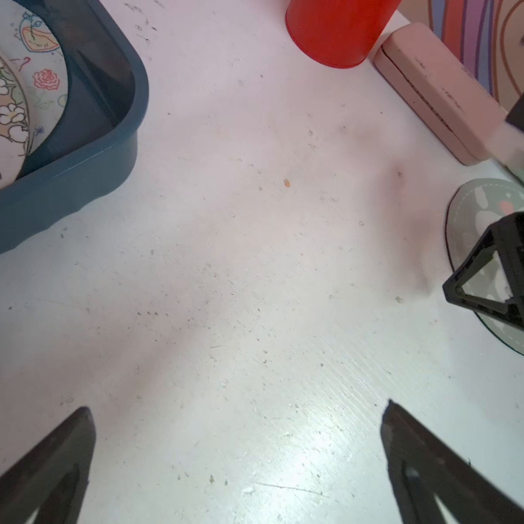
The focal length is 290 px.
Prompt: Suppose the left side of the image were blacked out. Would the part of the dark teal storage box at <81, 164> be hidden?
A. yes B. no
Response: A

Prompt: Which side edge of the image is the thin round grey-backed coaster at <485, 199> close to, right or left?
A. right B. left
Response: A

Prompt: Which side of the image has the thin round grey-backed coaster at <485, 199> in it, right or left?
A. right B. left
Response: A

